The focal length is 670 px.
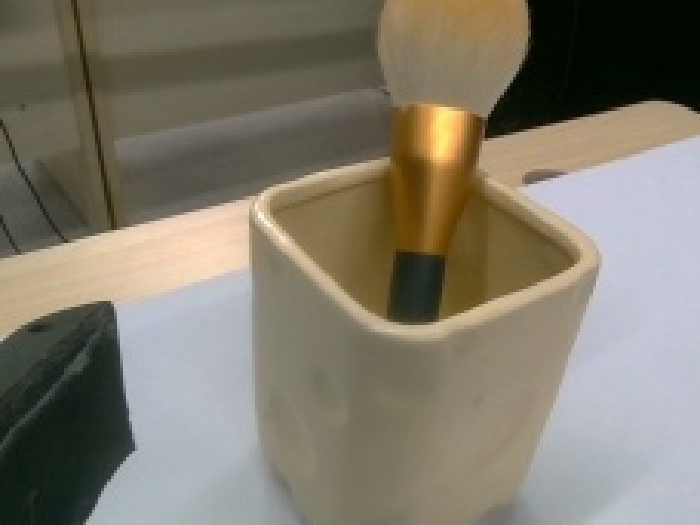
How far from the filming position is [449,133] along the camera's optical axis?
207 millimetres

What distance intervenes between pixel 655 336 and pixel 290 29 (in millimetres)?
1397

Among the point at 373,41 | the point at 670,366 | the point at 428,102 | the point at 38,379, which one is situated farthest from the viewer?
the point at 373,41

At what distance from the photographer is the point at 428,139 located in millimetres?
207

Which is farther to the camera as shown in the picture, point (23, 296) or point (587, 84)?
point (587, 84)

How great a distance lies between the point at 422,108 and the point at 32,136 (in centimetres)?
129.2

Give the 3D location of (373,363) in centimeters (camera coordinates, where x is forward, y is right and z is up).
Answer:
(16.0, 0.6, -2.5)

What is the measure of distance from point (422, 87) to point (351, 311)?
82mm

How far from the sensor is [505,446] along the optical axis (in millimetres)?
203

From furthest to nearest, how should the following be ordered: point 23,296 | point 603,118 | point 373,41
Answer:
point 373,41 → point 603,118 → point 23,296

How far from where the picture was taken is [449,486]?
19.6 cm

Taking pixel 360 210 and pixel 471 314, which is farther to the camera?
pixel 360 210

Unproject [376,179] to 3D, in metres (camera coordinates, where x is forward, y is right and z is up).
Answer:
(0.222, 0.009, 0.027)

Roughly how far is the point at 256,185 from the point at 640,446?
1585 millimetres

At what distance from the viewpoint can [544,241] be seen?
20.1 cm

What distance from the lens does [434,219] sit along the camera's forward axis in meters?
0.210

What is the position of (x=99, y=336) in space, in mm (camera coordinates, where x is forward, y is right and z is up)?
(87, -33, -10)

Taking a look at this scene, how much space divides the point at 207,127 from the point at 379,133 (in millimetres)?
535

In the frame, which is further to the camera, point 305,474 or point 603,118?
point 603,118

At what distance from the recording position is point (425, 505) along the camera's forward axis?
0.640ft

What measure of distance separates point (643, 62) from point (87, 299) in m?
1.261

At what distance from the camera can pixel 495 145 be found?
1.815 feet

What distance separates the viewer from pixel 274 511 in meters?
0.236
